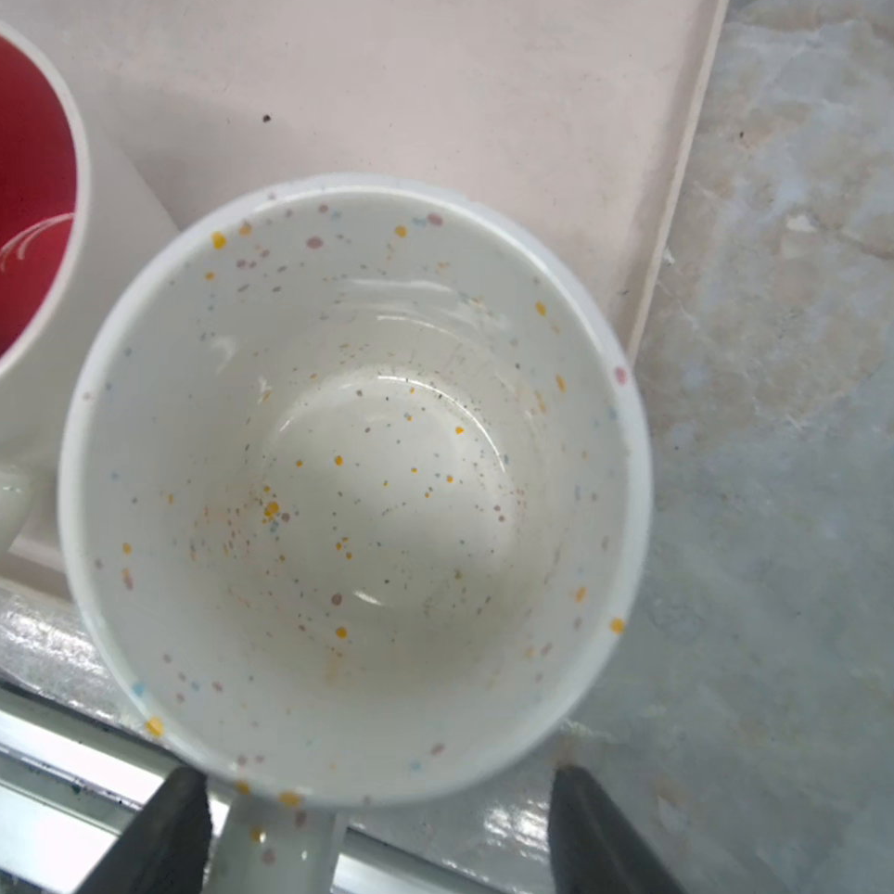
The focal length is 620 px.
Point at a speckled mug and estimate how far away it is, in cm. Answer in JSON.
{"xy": [354, 486], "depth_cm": 18.1}
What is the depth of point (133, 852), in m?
0.07
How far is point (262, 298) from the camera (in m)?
0.12
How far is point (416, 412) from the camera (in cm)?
18.1
